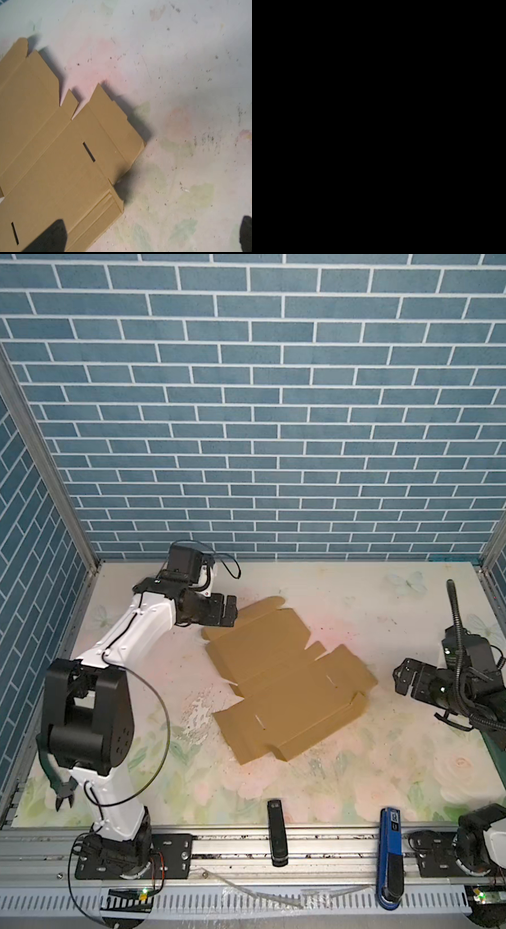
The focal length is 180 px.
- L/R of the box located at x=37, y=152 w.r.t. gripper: left
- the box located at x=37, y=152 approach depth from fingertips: 21.7 centimeters
